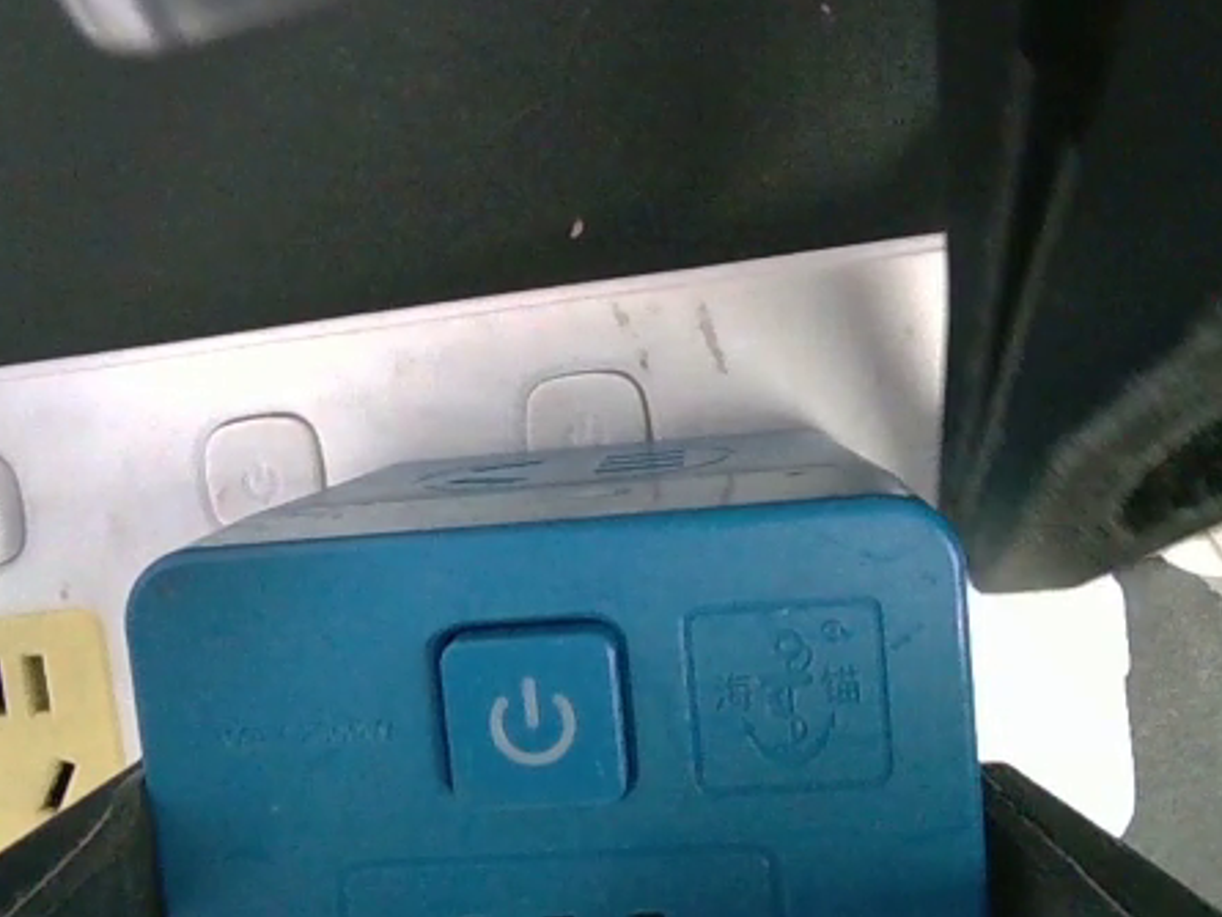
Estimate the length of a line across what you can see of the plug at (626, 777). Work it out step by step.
Real size: about 5.9 cm
Edge pixels: (154, 808), (974, 755)
Size in pixels = sqrt((974 - 154)^2 + (808 - 755)^2) = 822 px
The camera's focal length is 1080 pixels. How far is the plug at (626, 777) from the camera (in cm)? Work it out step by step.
Depth = focal length * real size / size in pixels = 1080 * 5.9 / 822 = 7.8 cm
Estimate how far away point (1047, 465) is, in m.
0.095
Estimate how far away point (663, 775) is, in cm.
7.4
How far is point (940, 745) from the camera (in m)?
0.073
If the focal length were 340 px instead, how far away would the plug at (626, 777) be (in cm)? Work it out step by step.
Depth = focal length * real size / size in pixels = 340 * 5.9 / 822 = 2.4 cm
